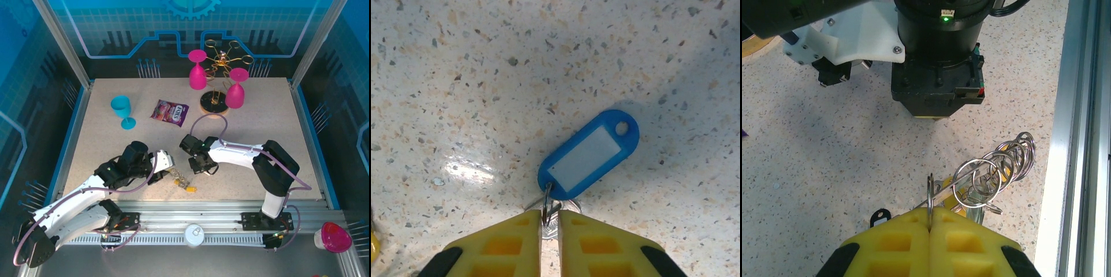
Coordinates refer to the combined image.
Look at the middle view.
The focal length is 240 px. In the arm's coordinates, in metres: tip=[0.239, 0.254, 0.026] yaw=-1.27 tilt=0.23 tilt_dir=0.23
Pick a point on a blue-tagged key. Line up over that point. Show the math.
Blue-tagged key: at (589, 154)
Spot straight below the gripper: (549, 204)
Gap right in the picture ≈ 0.018 m
Gap up in the picture ≈ 0.023 m
Picture right, in the arm's axes = (cos(yaw), sin(yaw)) = (cos(-1.27), sin(-1.27)) = (0.296, -0.955)
Picture up, in the arm's axes = (-sin(yaw), cos(yaw)) = (0.955, 0.296)
Move = gap right * picture right + gap up * picture up = 0.018 * (0.296, -0.955) + 0.023 * (0.955, 0.296) = (0.027, -0.010) m
Goal = tip + move = (0.239, 0.254) + (0.027, -0.010) = (0.266, 0.244) m
Length of the move = sqrt(0.027^2 + (-0.010)^2) = 0.029 m
Lined up to begin with (within 0.02 m)? 0.029 >= 0.02, so no
